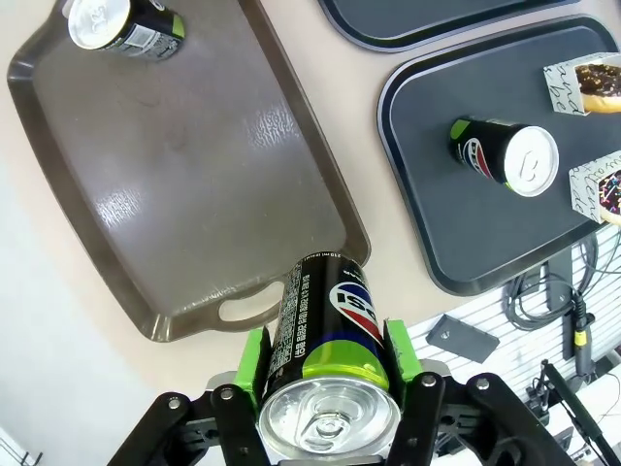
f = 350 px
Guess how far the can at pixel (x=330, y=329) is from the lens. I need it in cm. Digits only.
12.1
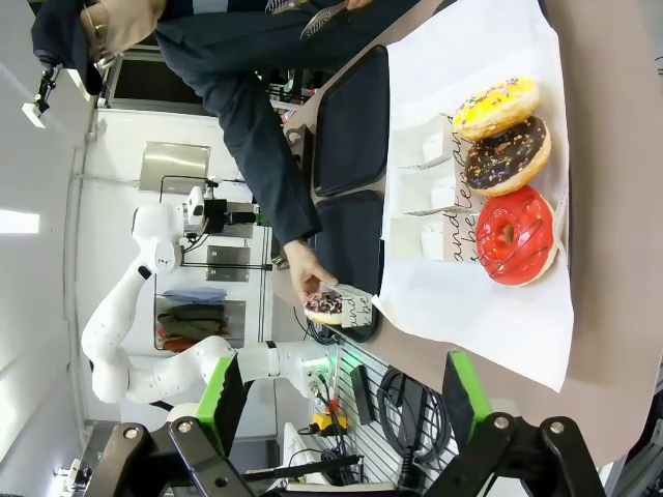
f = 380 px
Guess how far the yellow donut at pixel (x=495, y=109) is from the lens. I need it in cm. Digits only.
27.9
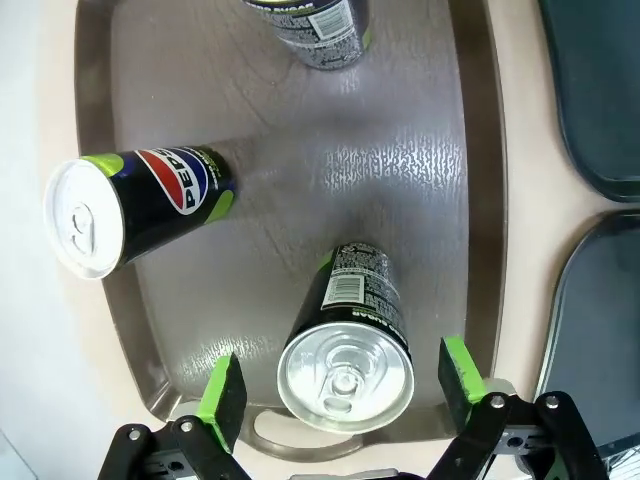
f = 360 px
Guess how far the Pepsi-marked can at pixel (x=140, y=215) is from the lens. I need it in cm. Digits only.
13.3
